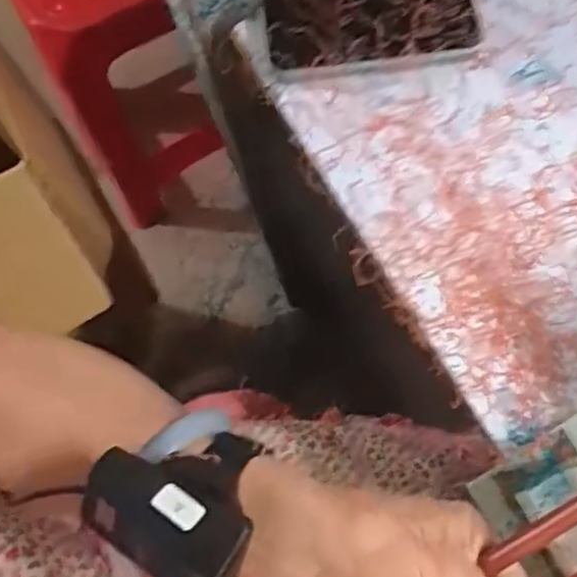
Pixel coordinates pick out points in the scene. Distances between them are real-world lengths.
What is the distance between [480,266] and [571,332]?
0.069 metres

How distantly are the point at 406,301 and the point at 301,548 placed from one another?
0.553 feet

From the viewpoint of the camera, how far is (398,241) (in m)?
0.410

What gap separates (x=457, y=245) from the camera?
405 millimetres

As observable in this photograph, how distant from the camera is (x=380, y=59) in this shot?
0.443 metres

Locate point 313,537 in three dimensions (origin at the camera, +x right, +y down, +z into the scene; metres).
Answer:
(0.014, 0.104, 0.282)

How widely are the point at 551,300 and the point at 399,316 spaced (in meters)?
0.096

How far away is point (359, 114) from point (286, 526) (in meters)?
0.276

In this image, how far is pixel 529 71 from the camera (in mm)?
436

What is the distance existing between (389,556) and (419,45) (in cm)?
33.6

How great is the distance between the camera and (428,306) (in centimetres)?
39.6

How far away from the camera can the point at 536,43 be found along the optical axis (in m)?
0.442

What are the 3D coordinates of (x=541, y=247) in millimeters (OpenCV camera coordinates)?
(166, -27, 397)

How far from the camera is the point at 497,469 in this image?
34.8 cm

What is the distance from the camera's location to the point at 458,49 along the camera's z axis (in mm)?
439

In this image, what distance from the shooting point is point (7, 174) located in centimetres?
53.2

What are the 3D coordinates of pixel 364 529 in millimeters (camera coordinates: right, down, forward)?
(35, 101, 279)
